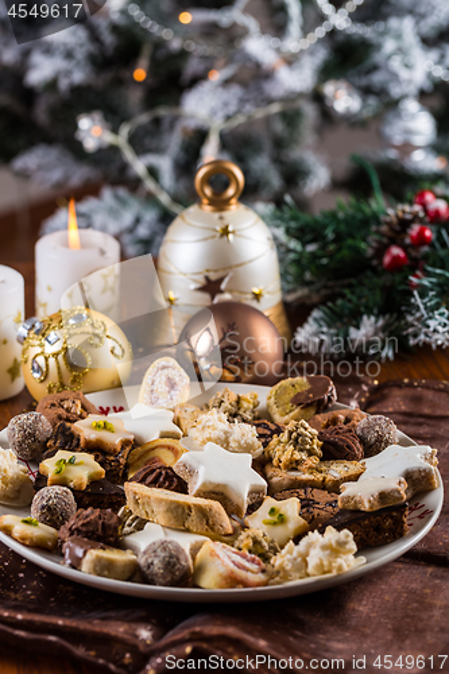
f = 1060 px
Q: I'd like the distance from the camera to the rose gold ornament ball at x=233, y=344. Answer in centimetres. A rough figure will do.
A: Around 71 cm
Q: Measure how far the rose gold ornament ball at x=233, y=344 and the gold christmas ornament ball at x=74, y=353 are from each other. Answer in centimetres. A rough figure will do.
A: Around 11 cm
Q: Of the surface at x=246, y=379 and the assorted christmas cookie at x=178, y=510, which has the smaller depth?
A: The assorted christmas cookie at x=178, y=510
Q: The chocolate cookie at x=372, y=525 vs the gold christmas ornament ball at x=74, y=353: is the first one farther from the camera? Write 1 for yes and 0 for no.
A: 0
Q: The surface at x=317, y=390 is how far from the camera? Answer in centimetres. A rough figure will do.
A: Around 67 cm
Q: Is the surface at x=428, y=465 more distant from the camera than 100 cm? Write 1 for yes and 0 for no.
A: 0
